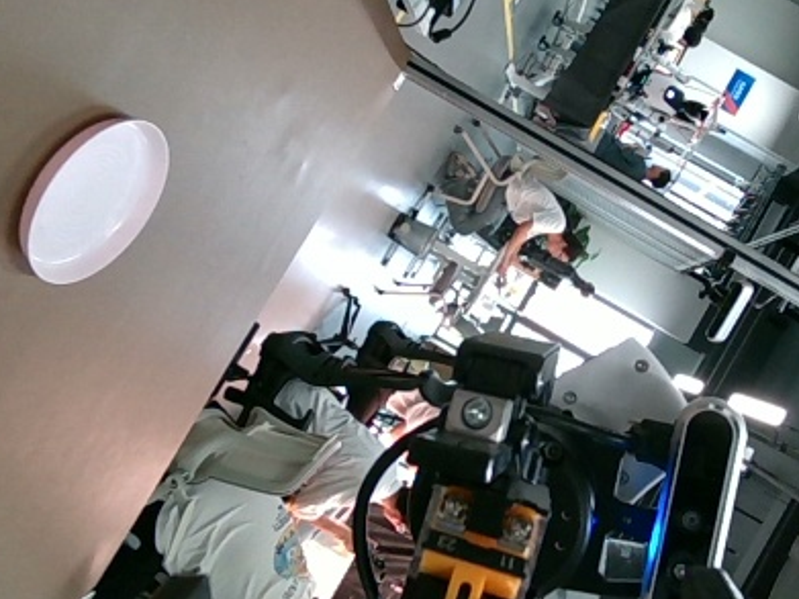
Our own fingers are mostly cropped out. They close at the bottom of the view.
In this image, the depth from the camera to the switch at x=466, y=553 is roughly 30.7 cm.
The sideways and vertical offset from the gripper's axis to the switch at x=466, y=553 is 0.4 cm left and 5.3 cm down.
